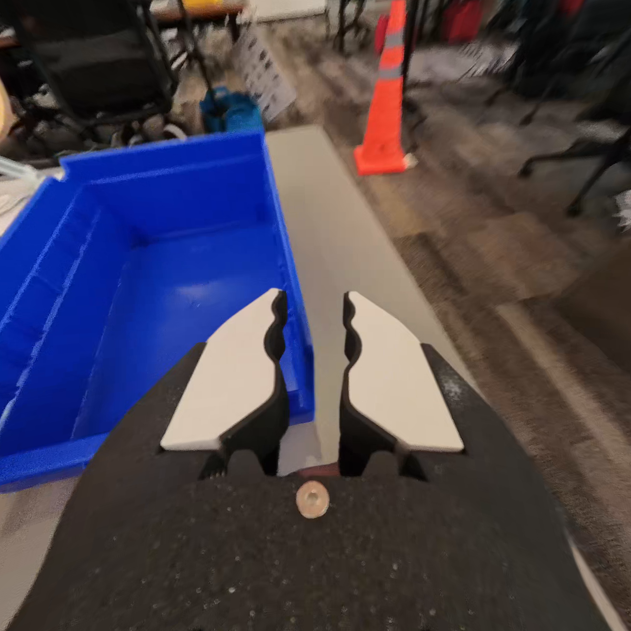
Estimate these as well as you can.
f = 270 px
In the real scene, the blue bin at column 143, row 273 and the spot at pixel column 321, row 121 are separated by 242.7 centimeters, point to point.
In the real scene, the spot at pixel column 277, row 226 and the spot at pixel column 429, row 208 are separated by 149.9 centimeters, point to point.
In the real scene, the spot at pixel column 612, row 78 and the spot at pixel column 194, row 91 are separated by 326.7 centimeters, point to point.
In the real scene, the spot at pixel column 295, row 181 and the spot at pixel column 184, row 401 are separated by 41.9 centimeters, point to point.
